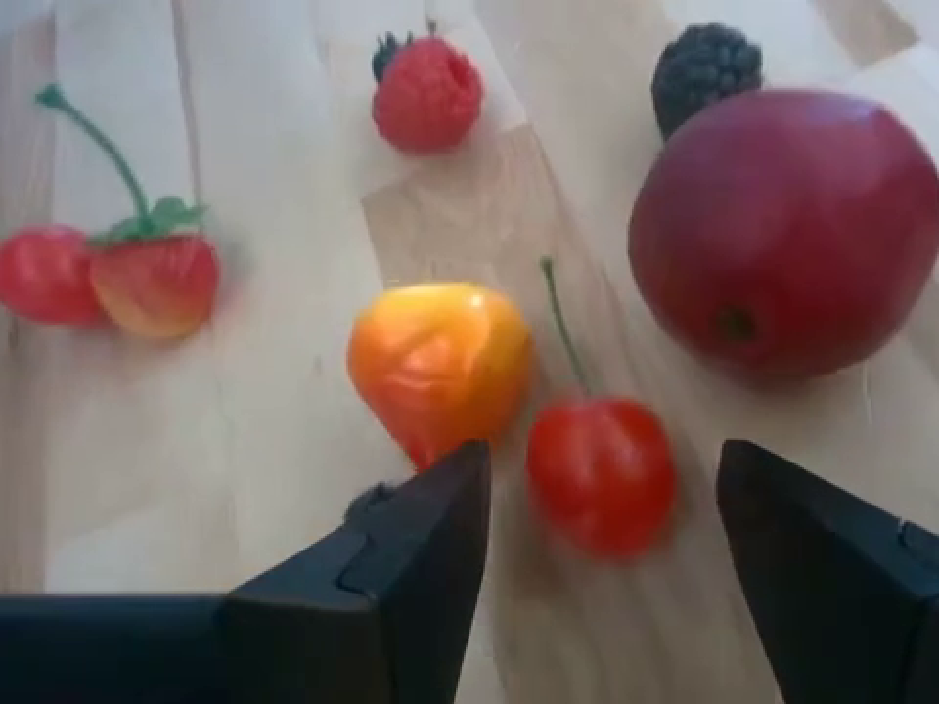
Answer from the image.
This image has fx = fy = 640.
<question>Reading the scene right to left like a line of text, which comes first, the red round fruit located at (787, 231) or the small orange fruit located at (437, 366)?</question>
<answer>The red round fruit.</answer>
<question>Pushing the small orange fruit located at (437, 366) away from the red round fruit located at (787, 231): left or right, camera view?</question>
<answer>Left.</answer>
